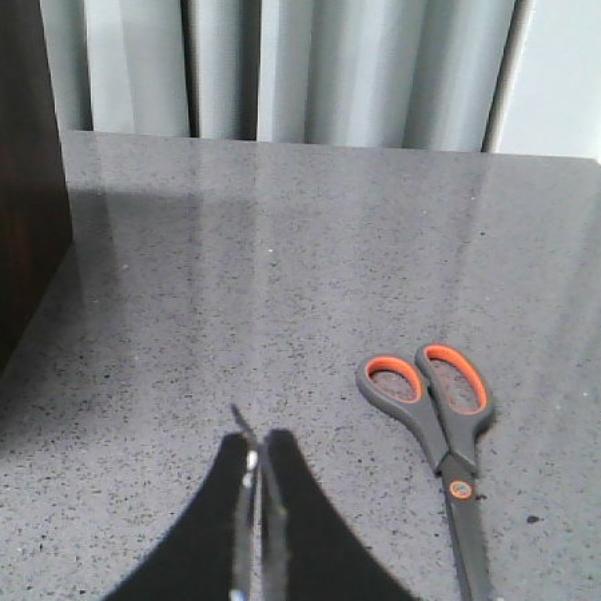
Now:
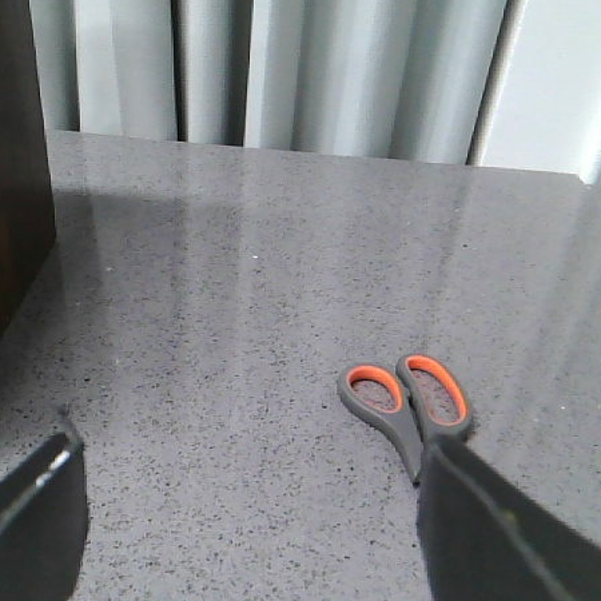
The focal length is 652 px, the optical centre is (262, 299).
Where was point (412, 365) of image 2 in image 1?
[430, 354]
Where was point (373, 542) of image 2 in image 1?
[395, 532]
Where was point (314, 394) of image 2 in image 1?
[333, 386]
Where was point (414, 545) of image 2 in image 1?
[437, 534]
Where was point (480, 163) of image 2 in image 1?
[495, 150]
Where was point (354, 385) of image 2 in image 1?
[373, 376]
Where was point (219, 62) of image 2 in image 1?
[230, 56]
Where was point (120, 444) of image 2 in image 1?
[141, 438]
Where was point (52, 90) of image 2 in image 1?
[65, 90]
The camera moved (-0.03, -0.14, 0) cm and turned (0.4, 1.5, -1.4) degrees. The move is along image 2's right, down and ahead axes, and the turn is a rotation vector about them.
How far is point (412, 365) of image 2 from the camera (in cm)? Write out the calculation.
Same point in image 1: (430, 354)
Lens distortion: small
With the camera's turn undone = (430, 354) rotated by (-0.4, -1.5, 1.4) degrees = (411, 362)
Parallax in y = 362 - 365 = -3 px, too small to triangulate
Depth by eye ~ 43.2 cm
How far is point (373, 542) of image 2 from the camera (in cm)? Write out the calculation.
Same point in image 1: (395, 532)
Lens distortion: small
With the camera's turn undone = (395, 532) rotated by (-0.4, -1.5, 1.4) degrees = (372, 539)
Parallax in y = 539 - 542 = -3 px, too small to triangulate
Depth by eye ~ 32.4 cm
